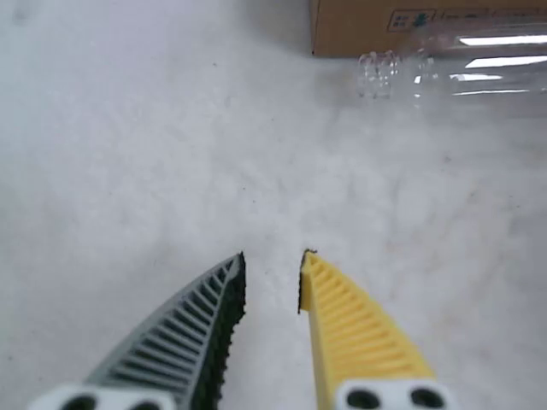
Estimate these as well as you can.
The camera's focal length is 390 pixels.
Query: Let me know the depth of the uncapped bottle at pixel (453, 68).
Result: The depth is 196 mm.
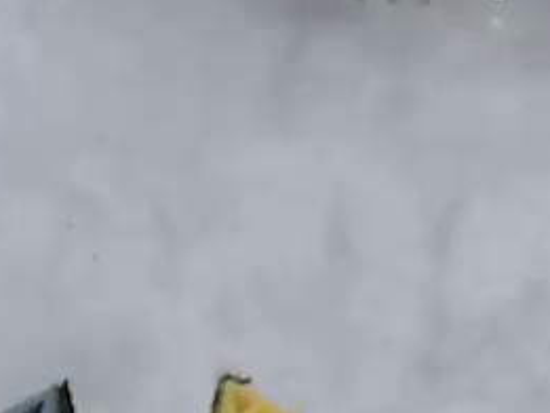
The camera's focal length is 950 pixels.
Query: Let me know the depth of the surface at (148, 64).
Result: The depth is 191 mm.
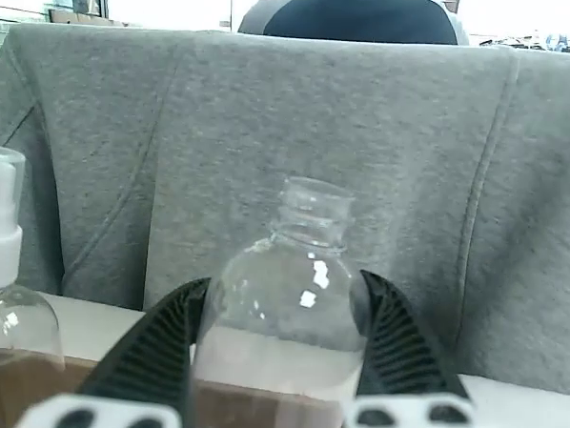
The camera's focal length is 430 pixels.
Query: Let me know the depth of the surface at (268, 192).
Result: The depth is 259 mm.
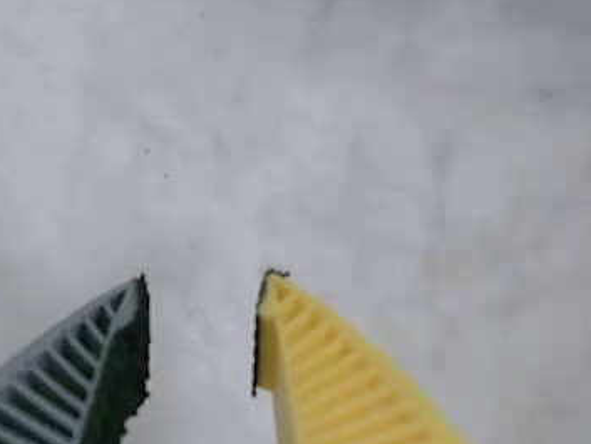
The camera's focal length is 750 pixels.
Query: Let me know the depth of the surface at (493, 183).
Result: The depth is 179 mm.
